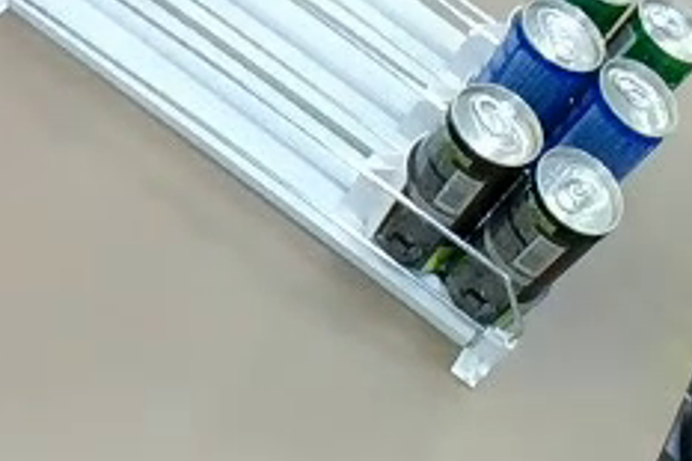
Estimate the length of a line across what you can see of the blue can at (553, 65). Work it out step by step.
Physical size ≈ 5.3 cm
Edge pixels: (505, 32), (586, 88)
Size in the image = √((586 - 505)² + (88 - 32)²) = 98 px
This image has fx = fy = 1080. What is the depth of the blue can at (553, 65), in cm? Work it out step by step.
Distance from the camera = focal length · physical size / size in the image = 1080 · 5.3 / 98 = 58.4 cm
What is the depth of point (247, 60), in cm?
65.9
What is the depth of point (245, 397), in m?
0.563
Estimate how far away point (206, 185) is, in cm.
61.4
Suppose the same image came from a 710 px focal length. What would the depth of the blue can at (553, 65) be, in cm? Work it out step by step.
Distance from the camera = focal length · physical size / size in the image = 710 · 5.3 / 98 = 38.4 cm
